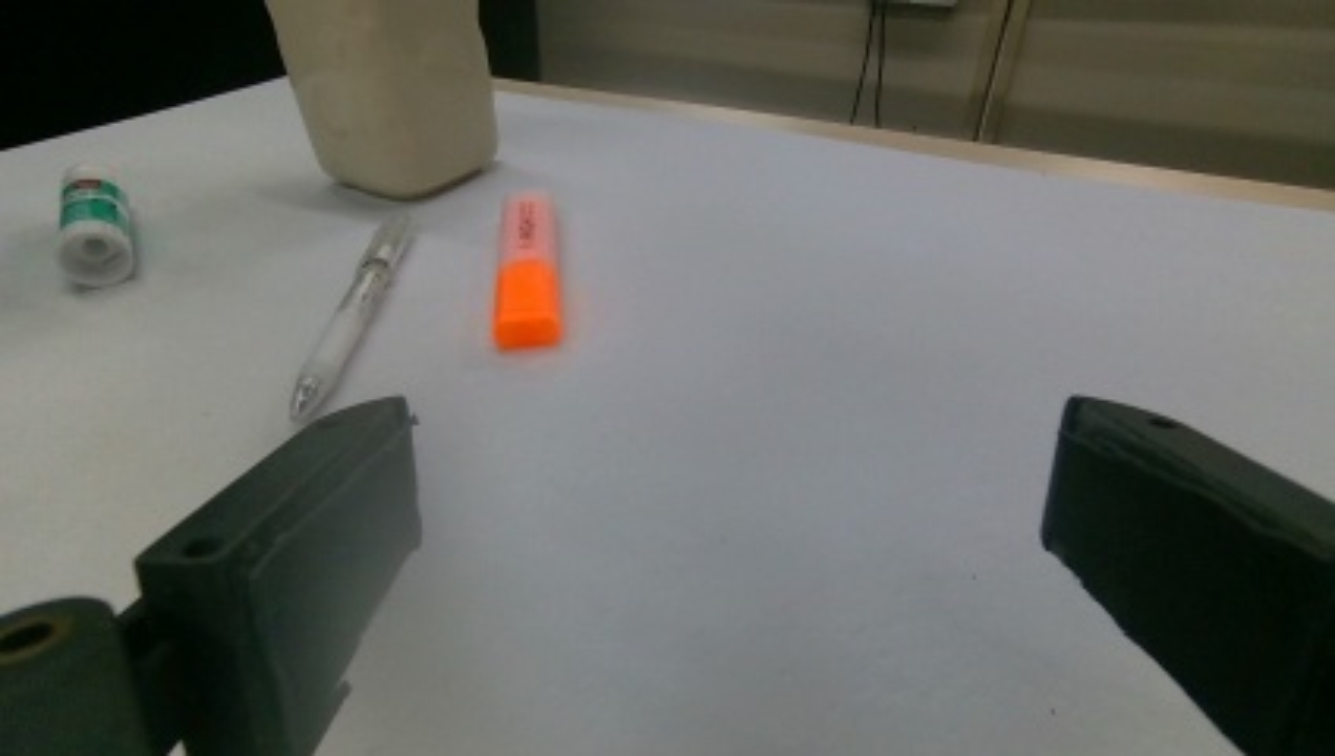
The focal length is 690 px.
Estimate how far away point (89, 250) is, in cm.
28.4
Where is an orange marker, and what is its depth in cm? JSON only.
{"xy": [527, 322], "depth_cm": 24.2}
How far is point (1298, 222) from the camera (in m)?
0.315
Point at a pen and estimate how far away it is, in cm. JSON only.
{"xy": [341, 338], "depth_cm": 24.1}
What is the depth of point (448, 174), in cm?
36.2
